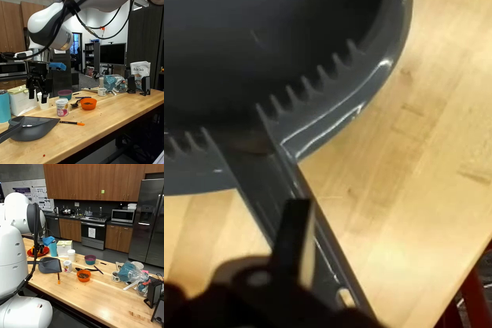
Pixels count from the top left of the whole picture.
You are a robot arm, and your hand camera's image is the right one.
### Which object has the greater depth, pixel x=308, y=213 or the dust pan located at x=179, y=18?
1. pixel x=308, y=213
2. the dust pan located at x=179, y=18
2

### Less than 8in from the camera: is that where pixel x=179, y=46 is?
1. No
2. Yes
1

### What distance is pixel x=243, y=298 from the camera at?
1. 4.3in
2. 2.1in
1

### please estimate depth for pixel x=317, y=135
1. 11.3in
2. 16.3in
1

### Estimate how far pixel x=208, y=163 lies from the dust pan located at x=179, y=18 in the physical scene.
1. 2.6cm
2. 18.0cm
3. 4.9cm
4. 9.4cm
4

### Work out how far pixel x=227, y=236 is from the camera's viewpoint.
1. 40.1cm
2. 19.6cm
1

